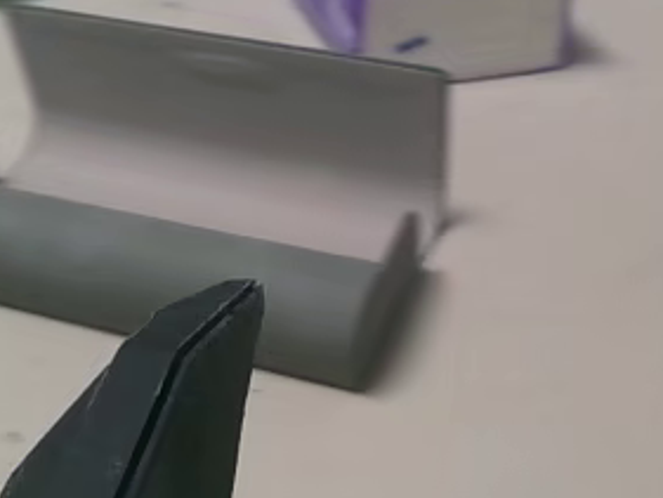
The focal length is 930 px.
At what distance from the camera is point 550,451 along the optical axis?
215 mm

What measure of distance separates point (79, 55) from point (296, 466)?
0.169m

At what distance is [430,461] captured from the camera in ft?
0.700

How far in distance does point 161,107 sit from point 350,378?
130 mm

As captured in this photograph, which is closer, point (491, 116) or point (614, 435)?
point (614, 435)

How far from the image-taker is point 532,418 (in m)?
0.224

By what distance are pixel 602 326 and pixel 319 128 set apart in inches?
4.25

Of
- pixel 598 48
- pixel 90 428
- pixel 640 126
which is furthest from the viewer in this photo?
pixel 598 48

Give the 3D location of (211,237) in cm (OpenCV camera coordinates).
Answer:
(-3.0, -0.3, 24.2)

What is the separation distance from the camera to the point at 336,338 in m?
0.230

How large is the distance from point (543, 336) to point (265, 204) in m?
0.100

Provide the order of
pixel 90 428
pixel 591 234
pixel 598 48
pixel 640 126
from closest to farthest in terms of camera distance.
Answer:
pixel 90 428, pixel 591 234, pixel 640 126, pixel 598 48

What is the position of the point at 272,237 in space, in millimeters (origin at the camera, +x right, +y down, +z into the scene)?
(-17, -4, 285)

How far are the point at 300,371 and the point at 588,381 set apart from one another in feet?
0.242

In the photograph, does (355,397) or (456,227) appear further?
(456,227)

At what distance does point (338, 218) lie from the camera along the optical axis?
29.3cm

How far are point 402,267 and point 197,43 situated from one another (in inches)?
3.98

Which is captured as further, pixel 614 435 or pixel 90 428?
pixel 614 435

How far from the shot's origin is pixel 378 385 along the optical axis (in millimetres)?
234

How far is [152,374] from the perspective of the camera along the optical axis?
0.103 m

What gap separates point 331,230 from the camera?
0.941 ft

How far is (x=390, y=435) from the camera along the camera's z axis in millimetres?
220

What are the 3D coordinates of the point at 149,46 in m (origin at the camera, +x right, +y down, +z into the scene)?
(-0.057, -0.065, 0.303)
